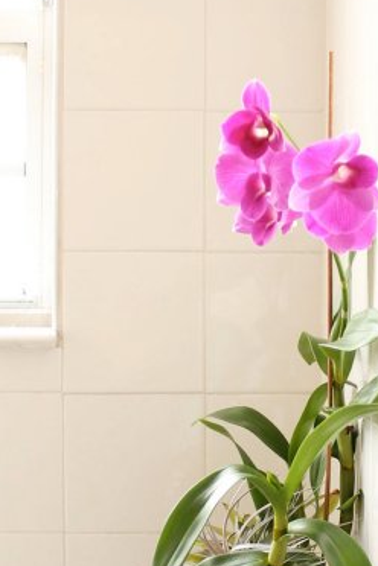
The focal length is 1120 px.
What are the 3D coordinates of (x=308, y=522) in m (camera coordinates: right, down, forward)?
(0.13, 0.26, 1.22)

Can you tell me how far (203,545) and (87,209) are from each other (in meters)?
0.53

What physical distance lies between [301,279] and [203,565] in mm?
550

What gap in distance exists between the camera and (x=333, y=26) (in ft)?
5.38

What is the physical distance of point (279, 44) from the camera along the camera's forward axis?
170cm

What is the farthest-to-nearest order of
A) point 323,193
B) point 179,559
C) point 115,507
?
point 115,507 → point 179,559 → point 323,193

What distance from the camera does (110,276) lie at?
1693 millimetres

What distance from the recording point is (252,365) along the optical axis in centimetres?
168

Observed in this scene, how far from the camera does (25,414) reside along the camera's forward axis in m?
1.70

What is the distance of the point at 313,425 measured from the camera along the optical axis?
1384 millimetres

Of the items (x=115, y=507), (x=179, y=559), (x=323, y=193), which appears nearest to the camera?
(x=323, y=193)

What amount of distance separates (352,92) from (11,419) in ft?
2.32

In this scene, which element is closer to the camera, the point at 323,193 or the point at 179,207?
the point at 323,193

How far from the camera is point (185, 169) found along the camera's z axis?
1.69m

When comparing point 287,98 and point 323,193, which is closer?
point 323,193

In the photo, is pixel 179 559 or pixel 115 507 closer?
pixel 179 559

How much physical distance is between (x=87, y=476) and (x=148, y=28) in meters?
0.68

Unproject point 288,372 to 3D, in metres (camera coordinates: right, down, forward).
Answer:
(0.15, 0.14, 1.69)

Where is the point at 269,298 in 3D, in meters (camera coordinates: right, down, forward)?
(0.12, 0.02, 1.69)

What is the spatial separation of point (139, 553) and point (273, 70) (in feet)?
2.49

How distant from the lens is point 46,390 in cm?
169

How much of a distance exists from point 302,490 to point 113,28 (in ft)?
2.45

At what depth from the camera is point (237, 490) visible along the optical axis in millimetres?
1685
